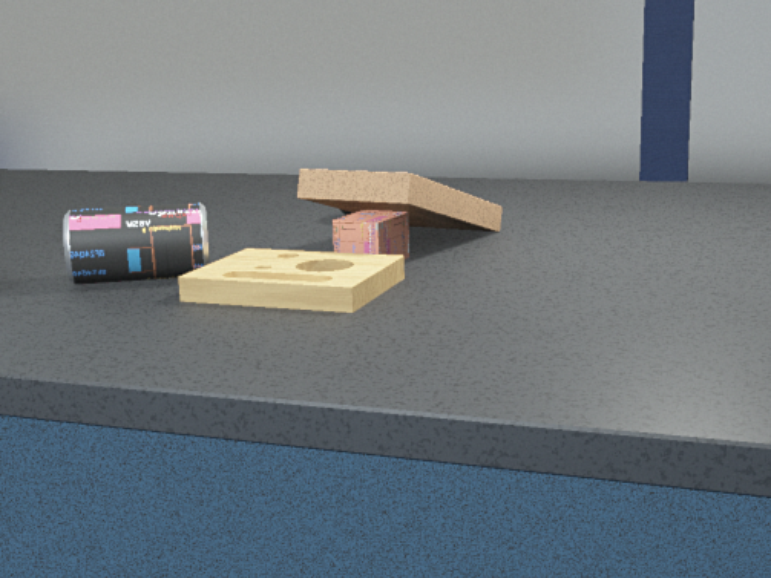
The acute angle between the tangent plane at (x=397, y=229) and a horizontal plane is 90°.
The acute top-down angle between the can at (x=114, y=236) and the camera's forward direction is 80°.
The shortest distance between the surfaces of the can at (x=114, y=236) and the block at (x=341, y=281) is 0.011 m.
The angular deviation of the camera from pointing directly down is 77°.
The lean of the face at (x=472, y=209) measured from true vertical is 0°.
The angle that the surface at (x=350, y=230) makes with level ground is 90°.
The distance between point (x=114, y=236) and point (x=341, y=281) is 0.217 m.
